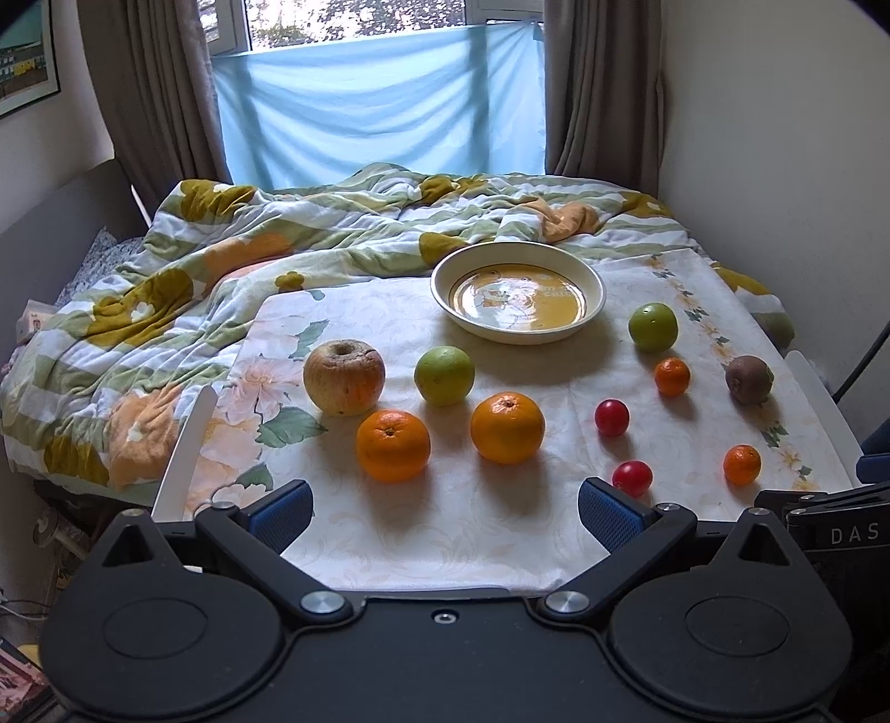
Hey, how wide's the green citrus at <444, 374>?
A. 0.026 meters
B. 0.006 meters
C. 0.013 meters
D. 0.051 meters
D
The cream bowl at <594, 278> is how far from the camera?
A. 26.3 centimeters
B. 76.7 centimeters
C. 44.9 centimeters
C
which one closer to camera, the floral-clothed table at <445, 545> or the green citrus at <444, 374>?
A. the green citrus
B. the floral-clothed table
B
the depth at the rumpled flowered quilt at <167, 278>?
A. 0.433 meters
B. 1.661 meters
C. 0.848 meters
C
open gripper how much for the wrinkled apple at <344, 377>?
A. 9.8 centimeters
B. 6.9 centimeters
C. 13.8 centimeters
B
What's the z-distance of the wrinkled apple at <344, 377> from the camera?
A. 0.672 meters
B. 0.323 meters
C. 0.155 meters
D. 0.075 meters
B
